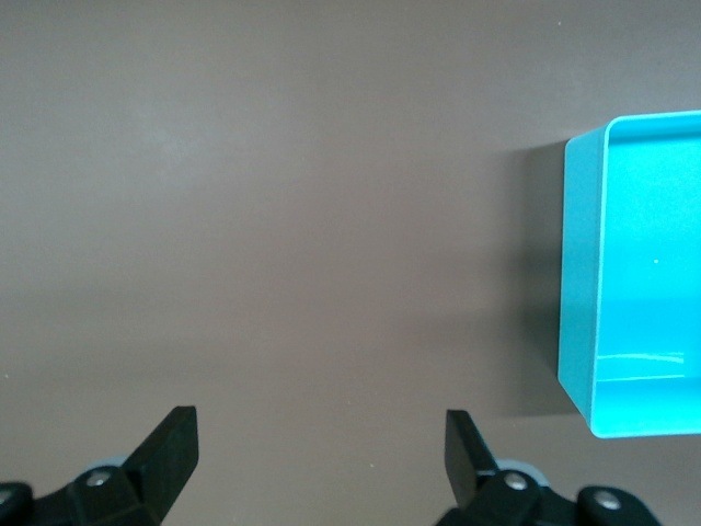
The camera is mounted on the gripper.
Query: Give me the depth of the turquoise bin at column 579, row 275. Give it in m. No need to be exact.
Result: 0.46 m, roughly.
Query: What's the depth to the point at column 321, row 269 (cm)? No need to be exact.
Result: Close to 52 cm.
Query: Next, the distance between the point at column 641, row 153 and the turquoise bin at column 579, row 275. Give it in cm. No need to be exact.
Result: approx 16 cm
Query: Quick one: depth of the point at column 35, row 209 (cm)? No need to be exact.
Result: The camera is 51 cm from the point at column 35, row 209.
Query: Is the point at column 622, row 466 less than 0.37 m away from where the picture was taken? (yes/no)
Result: No
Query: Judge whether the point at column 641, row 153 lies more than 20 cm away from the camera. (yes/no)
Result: Yes
